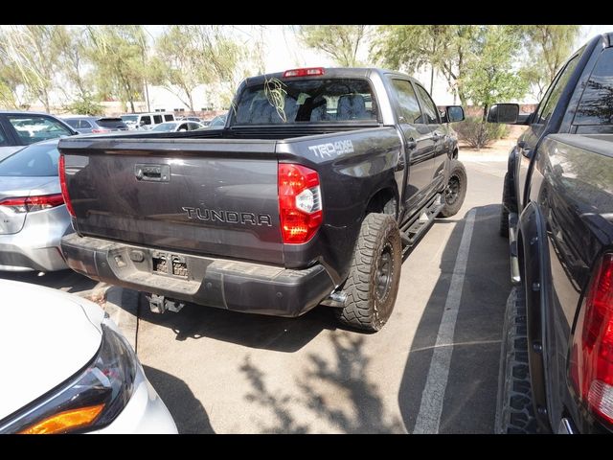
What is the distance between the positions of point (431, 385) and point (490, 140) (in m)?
18.3

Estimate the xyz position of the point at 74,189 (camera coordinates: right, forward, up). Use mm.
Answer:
(-1689, 2939, 296)

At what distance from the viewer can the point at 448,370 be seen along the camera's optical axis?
8.87 feet

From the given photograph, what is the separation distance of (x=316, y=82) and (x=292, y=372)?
2735 mm

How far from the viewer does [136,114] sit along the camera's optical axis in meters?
23.1

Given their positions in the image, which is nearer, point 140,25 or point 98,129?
point 140,25

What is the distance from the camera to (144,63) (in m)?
3.05

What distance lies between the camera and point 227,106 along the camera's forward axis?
347 centimetres

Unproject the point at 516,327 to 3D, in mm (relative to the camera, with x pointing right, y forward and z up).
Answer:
(989, 1902, -458)

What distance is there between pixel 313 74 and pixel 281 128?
623 mm

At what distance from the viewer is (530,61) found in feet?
94.5

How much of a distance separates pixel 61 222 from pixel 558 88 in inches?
180

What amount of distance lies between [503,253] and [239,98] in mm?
3545

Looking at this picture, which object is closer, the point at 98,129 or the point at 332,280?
the point at 332,280

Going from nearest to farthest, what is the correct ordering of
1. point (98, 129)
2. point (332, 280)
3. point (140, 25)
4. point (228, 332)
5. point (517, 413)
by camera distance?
point (517, 413), point (140, 25), point (332, 280), point (228, 332), point (98, 129)

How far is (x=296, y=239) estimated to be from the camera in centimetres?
228

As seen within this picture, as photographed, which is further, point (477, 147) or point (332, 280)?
point (477, 147)

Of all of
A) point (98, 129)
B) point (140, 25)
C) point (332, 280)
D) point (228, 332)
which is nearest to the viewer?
point (140, 25)

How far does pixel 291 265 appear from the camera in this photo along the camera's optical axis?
92.0 inches

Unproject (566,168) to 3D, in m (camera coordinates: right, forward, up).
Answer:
(1.08, 1.69, 0.26)

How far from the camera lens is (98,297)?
13.0ft

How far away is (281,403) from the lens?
249cm

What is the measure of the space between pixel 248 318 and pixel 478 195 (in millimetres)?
6503
